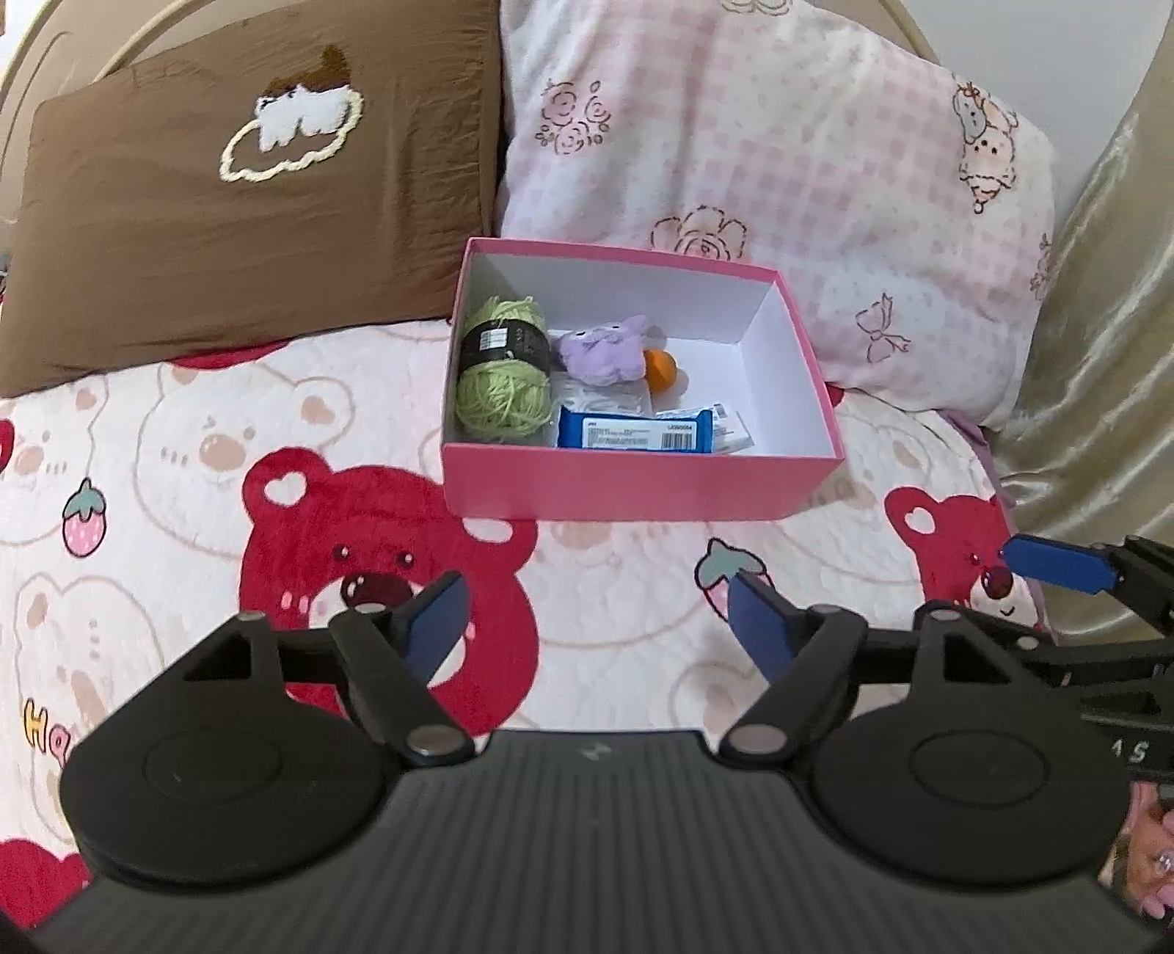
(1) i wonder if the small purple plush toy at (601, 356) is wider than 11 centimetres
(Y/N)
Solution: N
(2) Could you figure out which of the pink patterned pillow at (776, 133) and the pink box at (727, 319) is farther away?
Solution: the pink box
